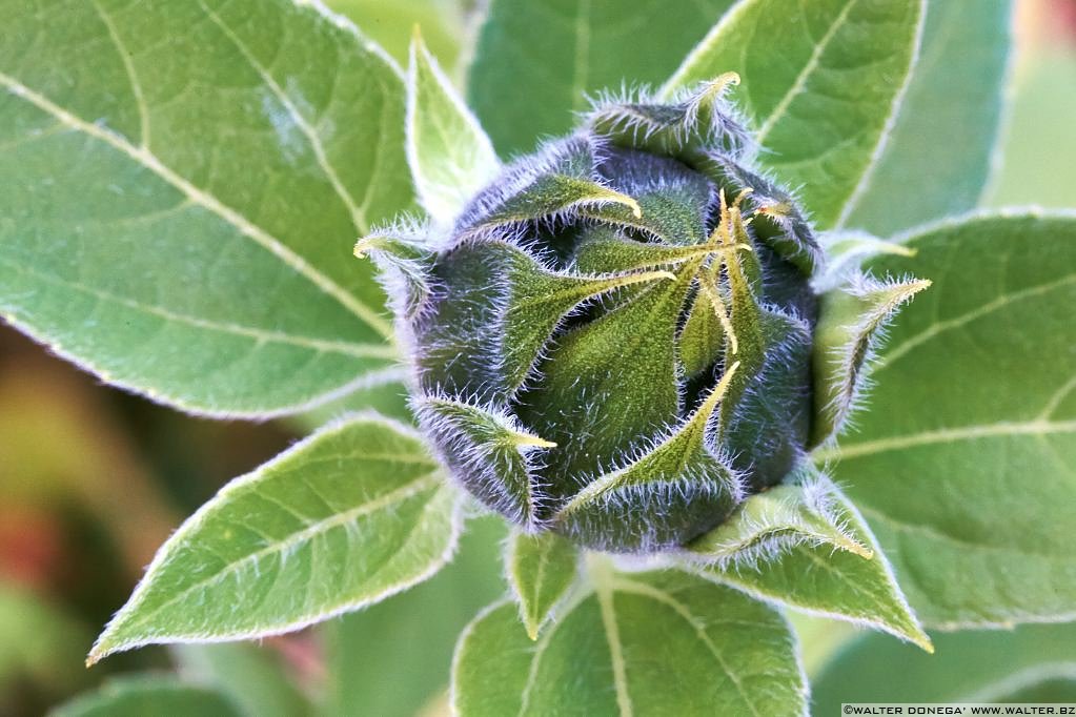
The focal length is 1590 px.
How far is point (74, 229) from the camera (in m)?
0.167
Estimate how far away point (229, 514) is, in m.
0.152
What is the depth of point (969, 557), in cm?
17.8
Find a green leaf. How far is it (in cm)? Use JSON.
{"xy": [299, 539], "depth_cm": 15.7}
